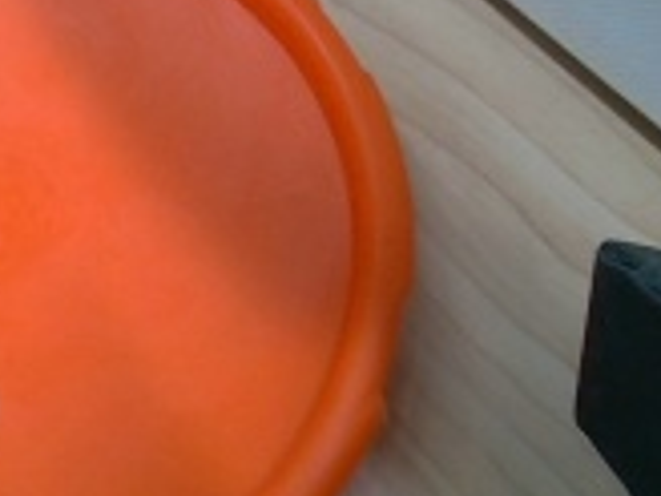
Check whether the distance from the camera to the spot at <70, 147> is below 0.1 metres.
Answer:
No.
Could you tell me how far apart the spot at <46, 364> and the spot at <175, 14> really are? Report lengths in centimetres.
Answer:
8 centimetres.
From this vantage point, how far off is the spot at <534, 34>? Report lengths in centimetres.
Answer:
18 centimetres.
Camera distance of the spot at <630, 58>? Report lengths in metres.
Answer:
0.16 metres.
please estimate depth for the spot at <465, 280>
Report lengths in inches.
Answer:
6 inches.
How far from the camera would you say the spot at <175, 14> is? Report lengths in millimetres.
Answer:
172 millimetres.
